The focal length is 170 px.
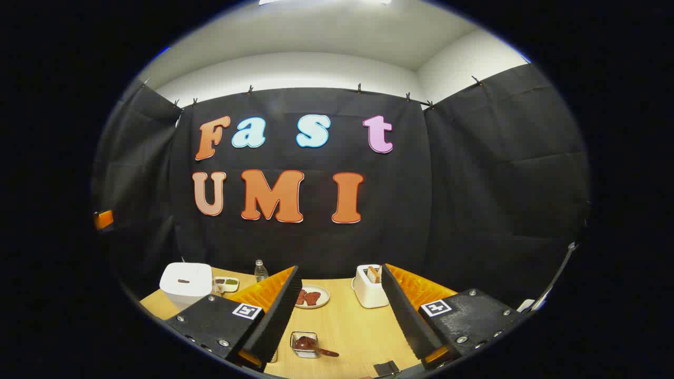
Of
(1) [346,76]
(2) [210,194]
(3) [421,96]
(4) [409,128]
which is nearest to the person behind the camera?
(2) [210,194]

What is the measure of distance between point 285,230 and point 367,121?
857 mm

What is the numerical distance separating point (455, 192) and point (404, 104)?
0.765m

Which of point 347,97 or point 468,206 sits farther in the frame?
point 347,97

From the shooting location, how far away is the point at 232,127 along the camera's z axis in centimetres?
85.9

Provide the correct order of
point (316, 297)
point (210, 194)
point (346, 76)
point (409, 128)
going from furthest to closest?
point (346, 76), point (409, 128), point (210, 194), point (316, 297)

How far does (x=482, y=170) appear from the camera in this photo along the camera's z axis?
0.588 metres

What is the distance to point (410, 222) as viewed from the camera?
90.7 centimetres

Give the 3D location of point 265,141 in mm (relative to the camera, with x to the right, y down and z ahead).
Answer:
(-430, -338, 868)

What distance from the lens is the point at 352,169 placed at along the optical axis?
89.9cm

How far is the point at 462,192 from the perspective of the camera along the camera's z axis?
0.708 m

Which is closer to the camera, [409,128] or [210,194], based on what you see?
[210,194]

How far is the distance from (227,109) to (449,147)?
1.496 meters

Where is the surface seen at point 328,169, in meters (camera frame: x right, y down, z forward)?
(-0.055, -0.140, 0.882)

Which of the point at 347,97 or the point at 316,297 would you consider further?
the point at 347,97

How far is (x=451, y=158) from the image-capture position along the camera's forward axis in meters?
0.796

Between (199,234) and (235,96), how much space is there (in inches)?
45.88

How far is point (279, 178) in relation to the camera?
0.853 metres

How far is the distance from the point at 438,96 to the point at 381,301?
5.760 feet

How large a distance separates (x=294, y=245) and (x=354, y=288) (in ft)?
1.346

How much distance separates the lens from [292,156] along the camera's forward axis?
0.872 meters

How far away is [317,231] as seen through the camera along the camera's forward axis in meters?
0.867

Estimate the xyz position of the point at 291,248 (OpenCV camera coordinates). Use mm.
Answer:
(-260, 345, 856)
